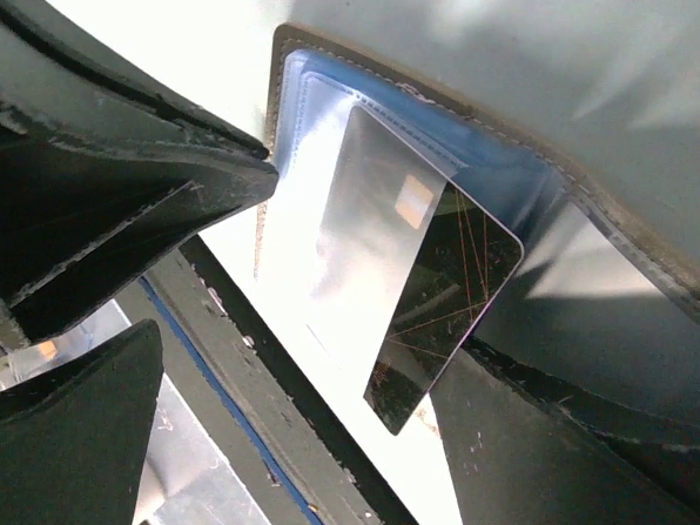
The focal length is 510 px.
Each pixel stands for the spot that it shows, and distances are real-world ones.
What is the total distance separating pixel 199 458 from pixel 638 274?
1.091 ft

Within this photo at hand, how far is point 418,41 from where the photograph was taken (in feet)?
0.393

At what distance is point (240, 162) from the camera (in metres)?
0.126

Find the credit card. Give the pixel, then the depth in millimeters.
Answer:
[422, 280], 126 millimeters

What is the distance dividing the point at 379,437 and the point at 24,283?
0.146m

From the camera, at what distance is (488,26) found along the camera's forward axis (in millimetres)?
109

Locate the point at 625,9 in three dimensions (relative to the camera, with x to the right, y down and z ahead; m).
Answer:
(0.048, -0.044, 0.094)

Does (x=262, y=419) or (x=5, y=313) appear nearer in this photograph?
(x=5, y=313)

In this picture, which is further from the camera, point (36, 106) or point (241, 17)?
point (241, 17)

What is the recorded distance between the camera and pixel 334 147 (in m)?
0.133

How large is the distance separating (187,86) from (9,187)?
0.354ft

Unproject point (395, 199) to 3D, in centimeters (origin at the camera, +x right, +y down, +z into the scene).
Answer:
(1.0, -1.5, 12.4)

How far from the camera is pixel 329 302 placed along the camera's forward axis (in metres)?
0.159

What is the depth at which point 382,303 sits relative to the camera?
0.140 m

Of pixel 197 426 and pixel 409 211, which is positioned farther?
pixel 197 426

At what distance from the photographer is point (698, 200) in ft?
0.326

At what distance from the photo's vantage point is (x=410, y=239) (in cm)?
12.5

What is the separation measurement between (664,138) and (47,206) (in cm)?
11.9
